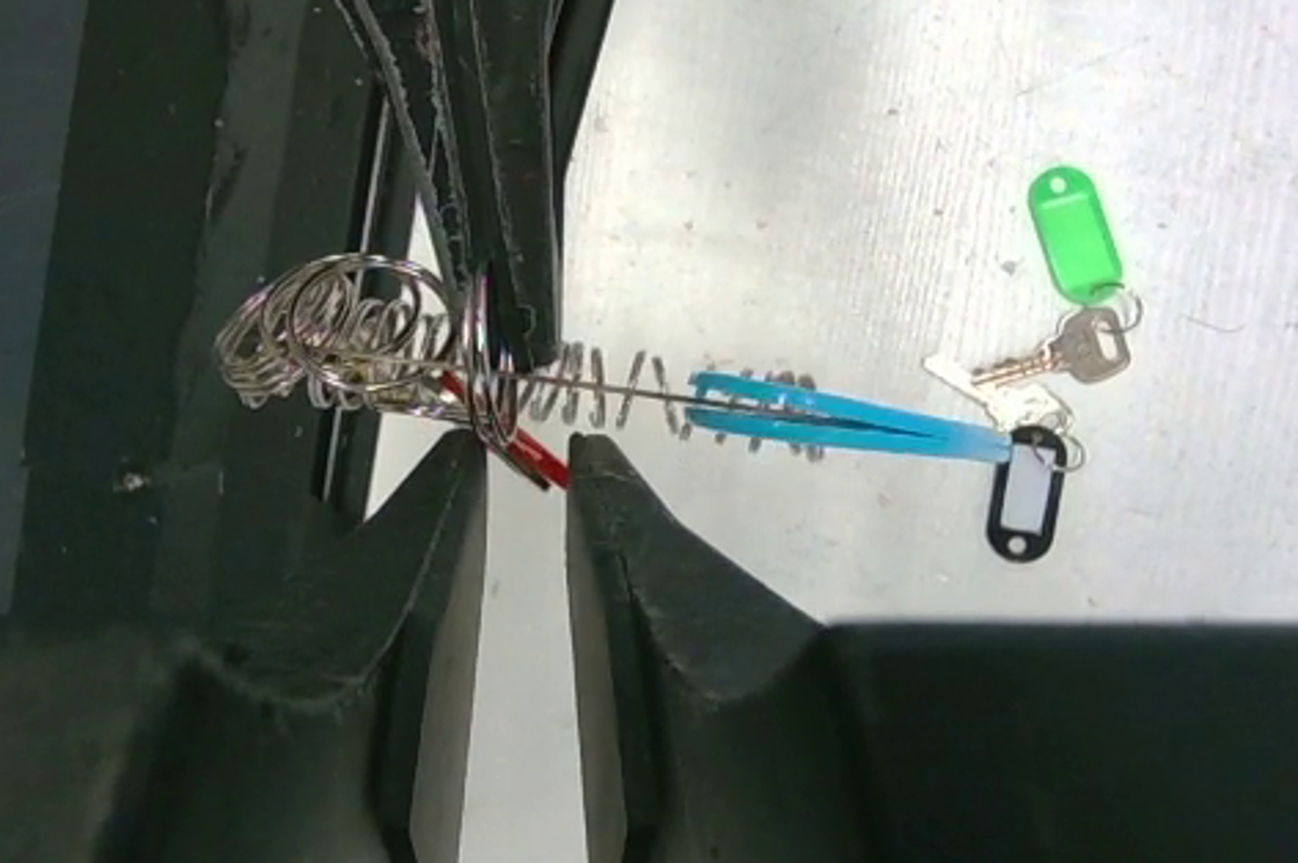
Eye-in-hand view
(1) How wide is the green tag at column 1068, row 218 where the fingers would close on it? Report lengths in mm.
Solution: 22 mm wide.
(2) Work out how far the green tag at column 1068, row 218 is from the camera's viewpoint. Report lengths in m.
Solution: It's about 0.38 m away.
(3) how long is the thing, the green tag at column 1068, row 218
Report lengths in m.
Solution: Roughly 0.05 m at its longest.
